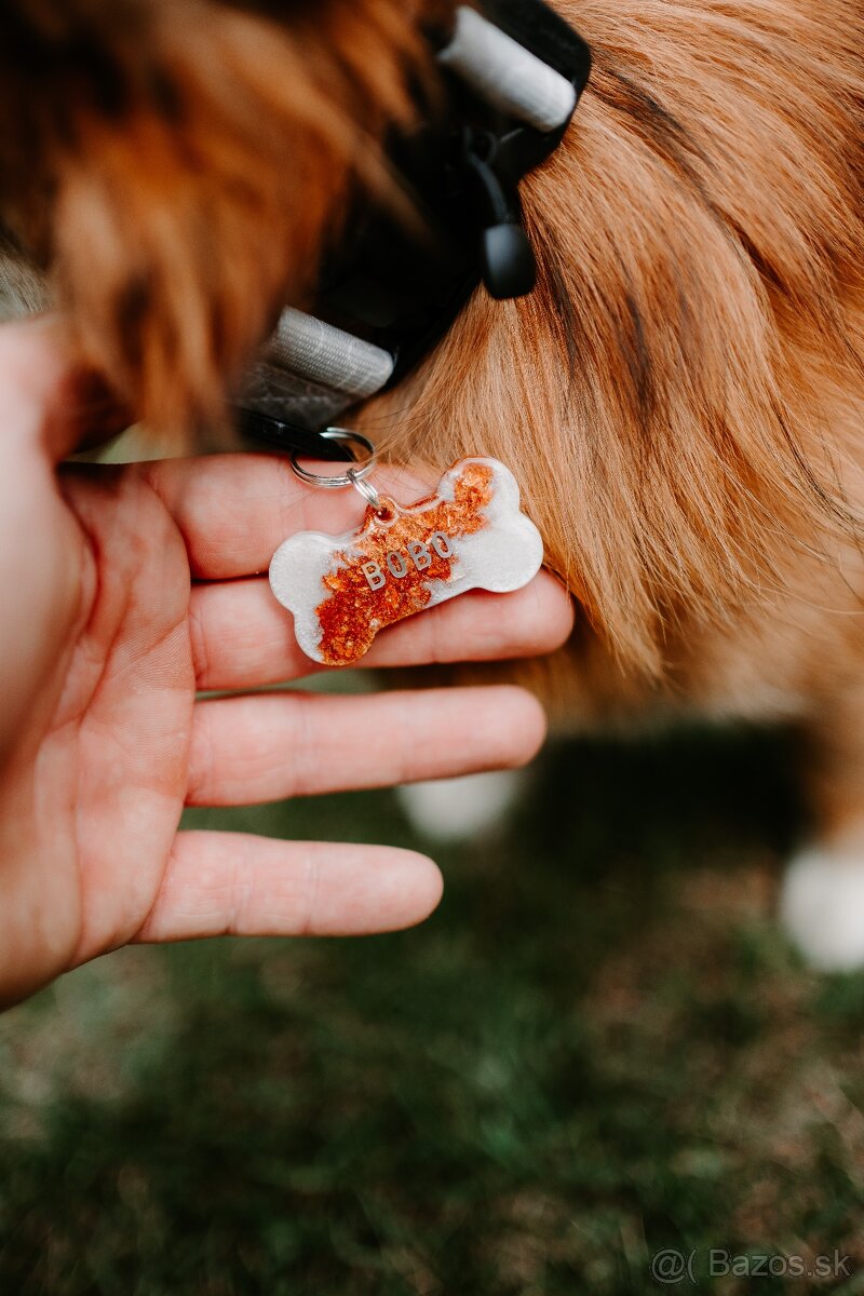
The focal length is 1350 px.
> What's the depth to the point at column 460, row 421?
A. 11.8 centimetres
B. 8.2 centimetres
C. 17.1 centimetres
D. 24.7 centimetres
D. 24.7 centimetres
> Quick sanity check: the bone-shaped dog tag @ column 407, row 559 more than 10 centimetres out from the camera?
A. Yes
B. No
A. Yes
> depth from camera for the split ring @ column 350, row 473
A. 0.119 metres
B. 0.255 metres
B. 0.255 metres
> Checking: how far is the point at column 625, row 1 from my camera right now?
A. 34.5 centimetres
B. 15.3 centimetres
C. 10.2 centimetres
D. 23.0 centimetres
D. 23.0 centimetres
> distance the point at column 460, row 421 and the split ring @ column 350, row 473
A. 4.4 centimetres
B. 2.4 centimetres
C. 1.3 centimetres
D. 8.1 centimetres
B. 2.4 centimetres
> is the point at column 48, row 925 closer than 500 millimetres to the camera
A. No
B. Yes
B. Yes
